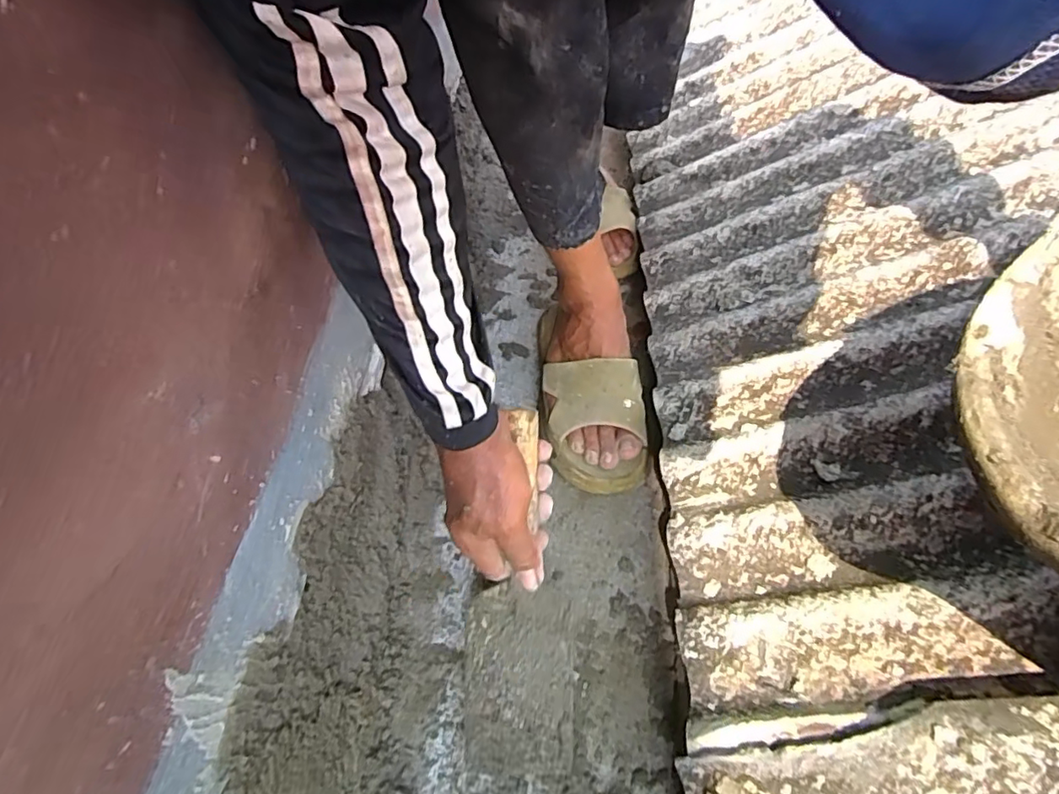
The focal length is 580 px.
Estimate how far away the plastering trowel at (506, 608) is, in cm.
47.2
